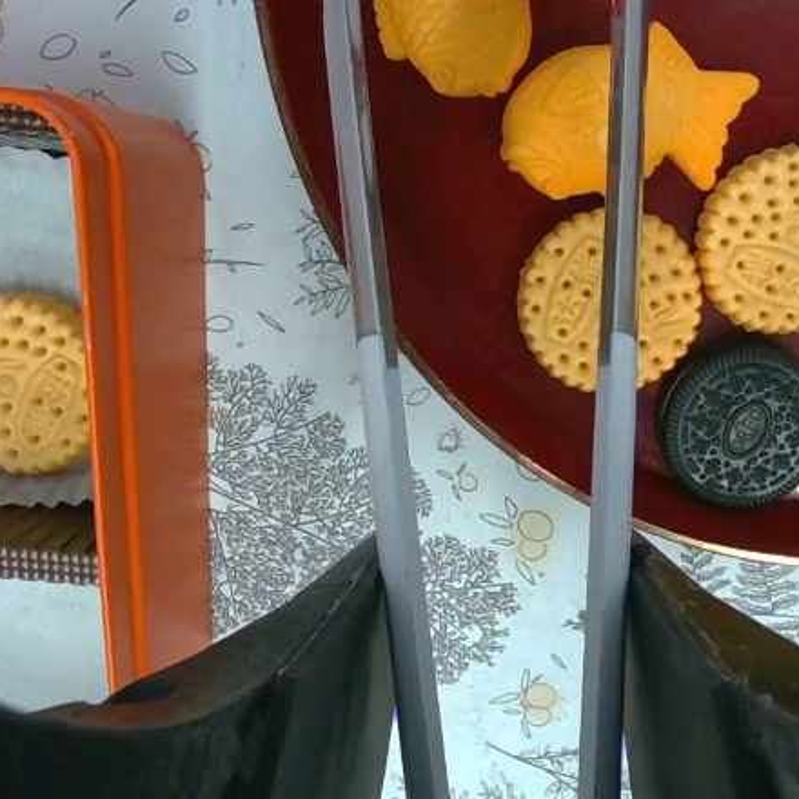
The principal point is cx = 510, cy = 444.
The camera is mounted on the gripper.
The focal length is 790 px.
> Where does the round orange biscuit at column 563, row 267 lie, in millimetres, relative to the point between the gripper's closed fingertips? Use camera axes x right, y down, z forward.
14, -64, 53
